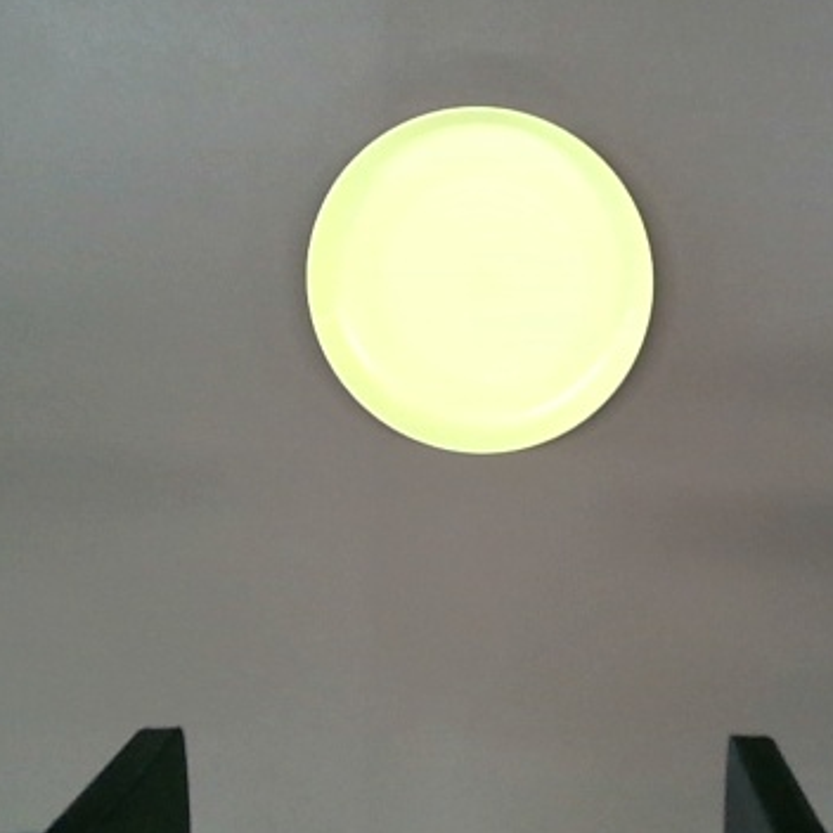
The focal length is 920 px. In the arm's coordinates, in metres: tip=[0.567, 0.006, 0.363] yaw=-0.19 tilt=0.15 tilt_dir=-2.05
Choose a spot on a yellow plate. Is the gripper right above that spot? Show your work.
Yellow plate: pixel (481, 256)
Where the gripper would land: (528, 363)
Gap right in the picture: about -0.025 m
Gap up in the picture: about 0.059 m
Picture right, in the arm's axes = (cos(yaw), sin(yaw)) = (cos(-0.19), sin(-0.19)) = (0.982, -0.189)
Picture up, in the arm's axes = (-sin(yaw), cos(yaw)) = (0.189, 0.982)
Move = gap right * picture right + gap up * picture up = -0.025 * (0.982, -0.189) + 0.059 * (0.189, 0.982) = (-0.013, 0.063) m
Goal = tip + move = (0.567, 0.006) + (-0.013, 0.063) = (0.554, 0.069) m
Length of the move = sqrt((-0.013)^2 + 0.063^2) = 0.064 m
Lined up (within 0.02 m)? 0.064 >= 0.02, so no
